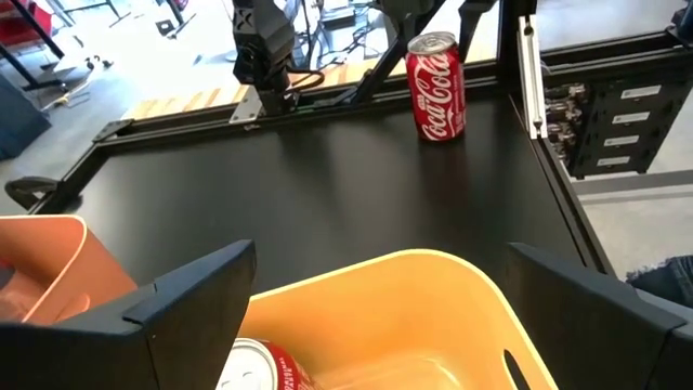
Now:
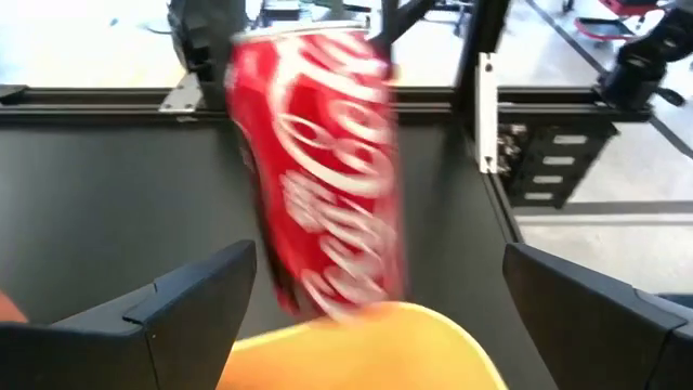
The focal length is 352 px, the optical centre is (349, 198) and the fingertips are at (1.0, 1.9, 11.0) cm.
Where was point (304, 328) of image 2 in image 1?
[343, 270]
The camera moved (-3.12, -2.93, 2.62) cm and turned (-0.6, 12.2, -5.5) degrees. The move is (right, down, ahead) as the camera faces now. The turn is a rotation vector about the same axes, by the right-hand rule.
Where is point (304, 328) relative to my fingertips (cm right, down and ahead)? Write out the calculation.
Same point in image 1: (343, 270)
Lens distortion: small
Without the rotation = (343, 270) rotated by (0.6, -12.2, 5.5) degrees = (260, 264)
Shift in y = 264 − 328 = -64 px
Pixels from centre = 264 − 198 = 66 px
Depth = (focal length × move down − pixels from centre × move ahead) / shift = (352 × (-2.93) − 66 × 2.62) / (-64) = (-1031.36 − 172.92) / (-64) = -1204.28 / (-64) = 18.8 cm
Right of the camera = (x − centre x) × depth / focal length = (304 − 349) × 18.8 / 352 = -2.4 cm
Down from the camera = (y − centre y) × depth / focal length = (328 − 198) × 18.8 / 352 = 6.9 cm
From the fingertips = (right, down, depth) − fingertips = (-2.4, 6.9, 18.8) − (1.0, 1.9, 11.0) = (-3.4, 5.0, 7.8) cm
Would closing now pinch that exact spot? no
